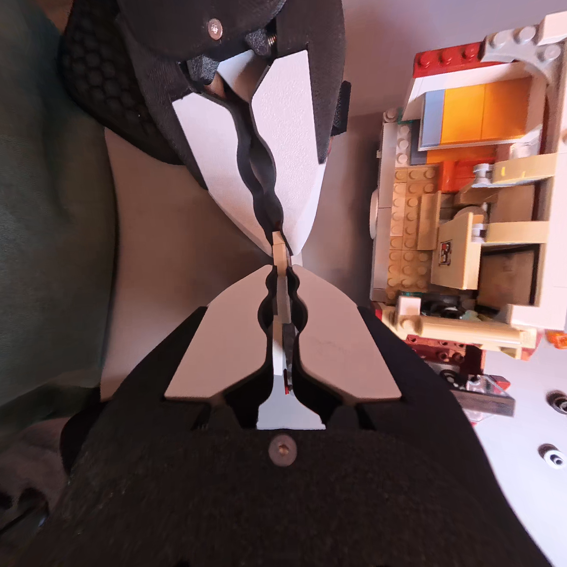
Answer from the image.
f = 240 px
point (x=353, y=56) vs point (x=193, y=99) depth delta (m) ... 0.056
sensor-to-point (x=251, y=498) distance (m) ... 0.043
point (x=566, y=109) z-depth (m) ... 0.085
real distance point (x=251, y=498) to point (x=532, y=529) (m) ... 0.231
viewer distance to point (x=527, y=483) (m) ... 0.152
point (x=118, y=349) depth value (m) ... 0.238
